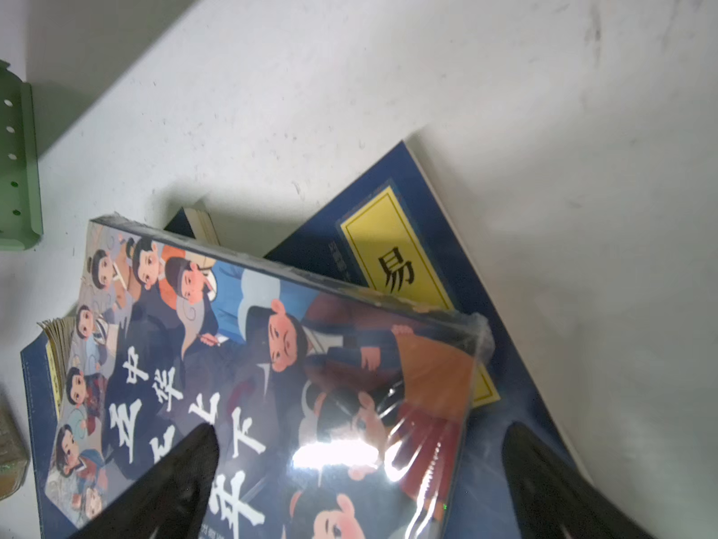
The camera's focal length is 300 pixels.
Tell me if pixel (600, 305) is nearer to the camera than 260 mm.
Yep
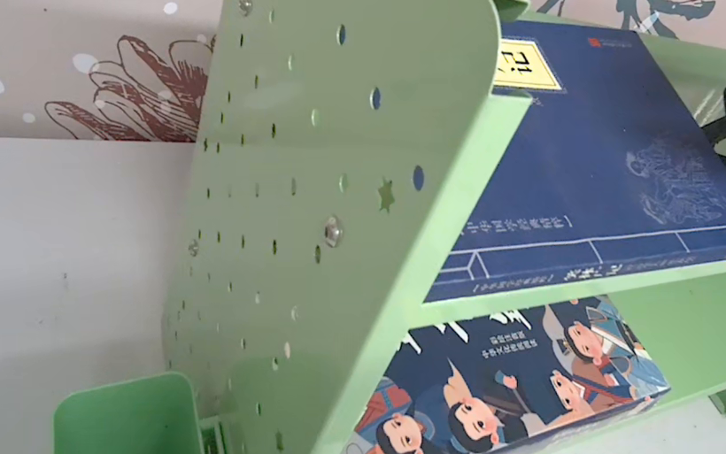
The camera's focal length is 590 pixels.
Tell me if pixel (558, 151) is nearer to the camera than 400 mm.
Yep
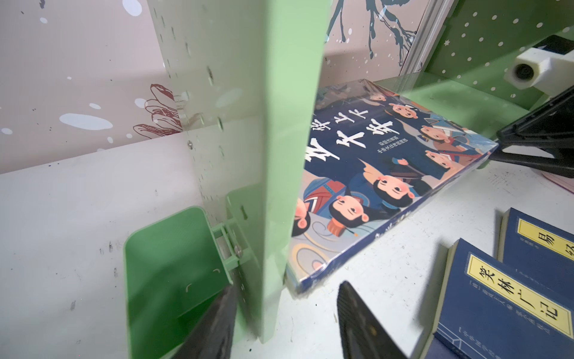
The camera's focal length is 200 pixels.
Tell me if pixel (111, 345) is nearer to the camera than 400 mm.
Yep
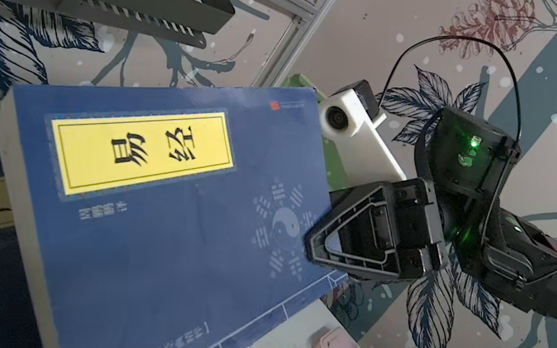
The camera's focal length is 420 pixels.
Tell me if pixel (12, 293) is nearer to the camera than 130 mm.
Nope
